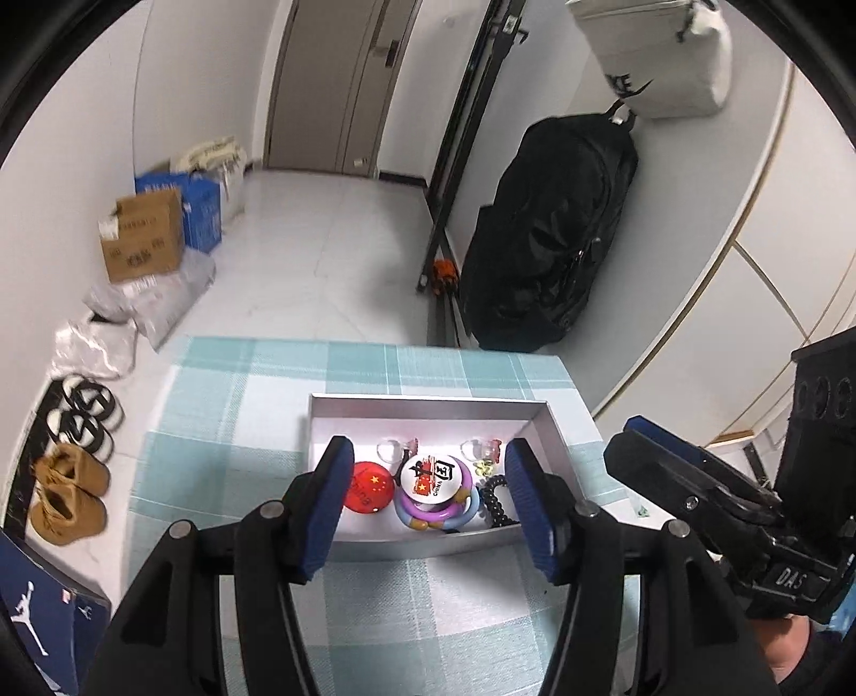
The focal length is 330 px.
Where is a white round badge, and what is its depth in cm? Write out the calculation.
Position in the image: (429, 479)
Edges: (400, 477), (461, 483)
Size in the image = sqrt((461 - 400)**2 + (483 - 477)**2) = 61 px
Actual size ~ 4.3 cm
Distance from the camera = focal length * actual size / size in the image = 330 * 4.3 / 61 = 23.3 cm
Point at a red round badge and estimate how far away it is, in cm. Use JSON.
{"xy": [373, 486], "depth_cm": 22.5}
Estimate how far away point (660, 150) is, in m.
0.32
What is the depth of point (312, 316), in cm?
97.5
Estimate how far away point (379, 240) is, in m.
1.43
